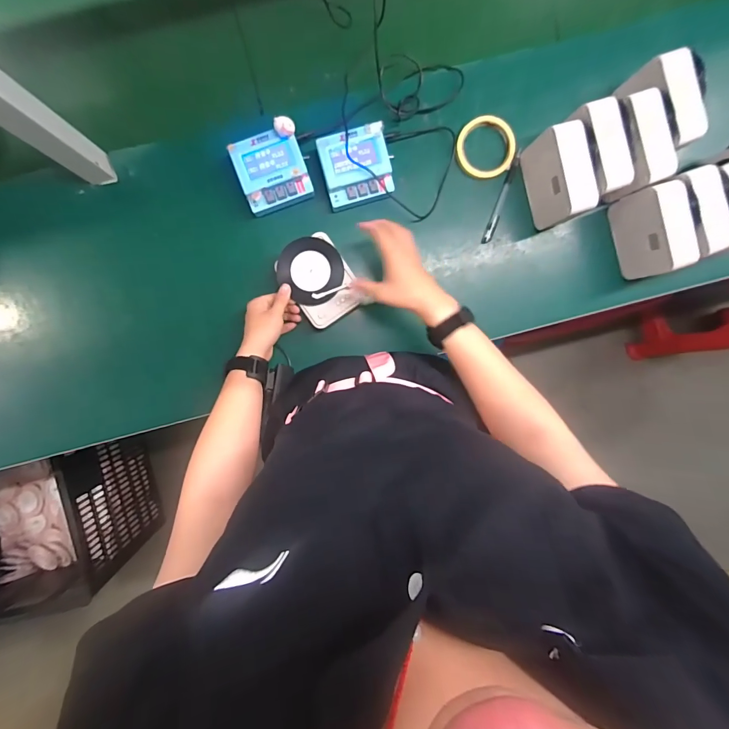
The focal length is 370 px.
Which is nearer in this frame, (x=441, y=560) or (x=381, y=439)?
(x=441, y=560)

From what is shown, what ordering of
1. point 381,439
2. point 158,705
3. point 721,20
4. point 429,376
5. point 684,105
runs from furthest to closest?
1. point 721,20
2. point 684,105
3. point 429,376
4. point 381,439
5. point 158,705

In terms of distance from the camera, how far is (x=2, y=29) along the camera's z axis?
2.089 feet

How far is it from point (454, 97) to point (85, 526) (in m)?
1.315

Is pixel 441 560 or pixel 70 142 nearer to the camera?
pixel 441 560

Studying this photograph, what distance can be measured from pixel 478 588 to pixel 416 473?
0.081 metres

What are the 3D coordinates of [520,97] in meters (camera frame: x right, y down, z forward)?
(0.248, -0.425, 0.582)

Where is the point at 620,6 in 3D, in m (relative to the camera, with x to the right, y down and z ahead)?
(0.413, -0.580, 0.595)

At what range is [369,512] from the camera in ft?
0.775

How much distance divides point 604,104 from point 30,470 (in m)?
1.677

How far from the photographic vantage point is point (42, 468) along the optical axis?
1.115 meters

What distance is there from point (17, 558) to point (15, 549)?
0.030 meters

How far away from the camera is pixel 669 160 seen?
1.717 ft

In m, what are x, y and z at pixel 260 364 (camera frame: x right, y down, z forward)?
(-0.144, 0.000, 0.502)

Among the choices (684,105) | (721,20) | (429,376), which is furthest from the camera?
(721,20)

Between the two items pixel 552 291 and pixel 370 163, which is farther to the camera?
pixel 552 291

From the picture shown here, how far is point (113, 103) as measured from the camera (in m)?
0.749

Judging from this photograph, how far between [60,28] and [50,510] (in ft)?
4.133

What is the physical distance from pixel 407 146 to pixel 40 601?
4.773 feet

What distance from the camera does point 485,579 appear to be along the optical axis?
0.201 metres

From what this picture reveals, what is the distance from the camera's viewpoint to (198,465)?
0.400 metres

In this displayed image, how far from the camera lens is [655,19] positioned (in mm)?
578

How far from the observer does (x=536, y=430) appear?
40.0 cm
